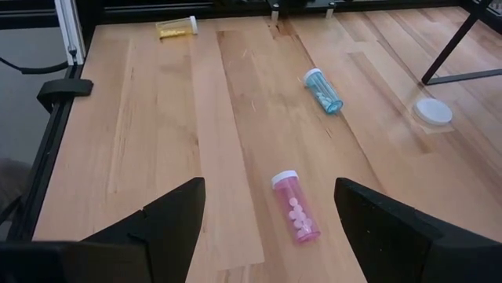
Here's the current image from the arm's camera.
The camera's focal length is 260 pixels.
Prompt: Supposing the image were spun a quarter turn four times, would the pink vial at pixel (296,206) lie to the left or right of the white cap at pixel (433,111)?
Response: Left

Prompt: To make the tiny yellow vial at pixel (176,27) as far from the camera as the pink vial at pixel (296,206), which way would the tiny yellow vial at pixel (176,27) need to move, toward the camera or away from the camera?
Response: Toward the camera

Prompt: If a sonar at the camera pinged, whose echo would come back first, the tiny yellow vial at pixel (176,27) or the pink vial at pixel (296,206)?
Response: The pink vial

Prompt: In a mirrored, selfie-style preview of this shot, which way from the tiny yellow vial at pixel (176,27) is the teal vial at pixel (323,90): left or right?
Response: Left

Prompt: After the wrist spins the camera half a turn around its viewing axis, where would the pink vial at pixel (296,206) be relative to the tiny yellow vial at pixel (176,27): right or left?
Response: Left

